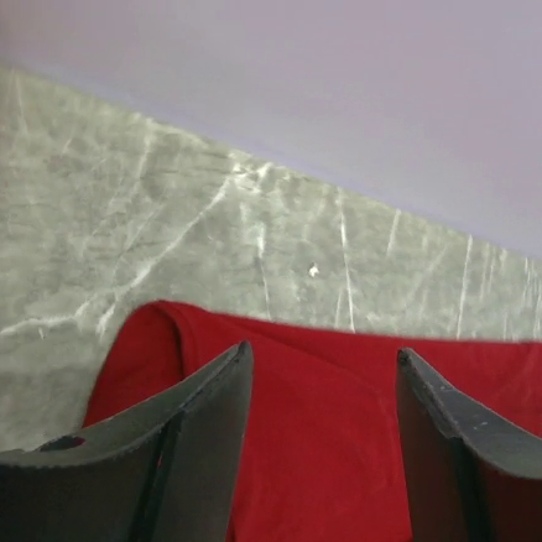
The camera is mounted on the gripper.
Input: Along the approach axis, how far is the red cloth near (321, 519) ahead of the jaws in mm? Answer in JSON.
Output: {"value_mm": 40}
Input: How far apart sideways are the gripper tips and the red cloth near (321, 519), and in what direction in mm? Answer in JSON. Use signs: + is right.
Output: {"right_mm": -13}
